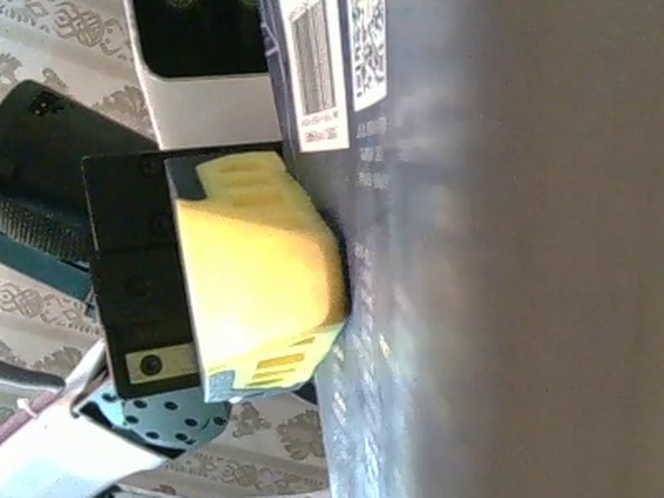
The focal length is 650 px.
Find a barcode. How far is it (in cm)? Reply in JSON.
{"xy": [309, 25], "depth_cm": 10.3}
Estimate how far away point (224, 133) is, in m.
0.179
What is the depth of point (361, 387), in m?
0.102
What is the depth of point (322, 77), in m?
0.101
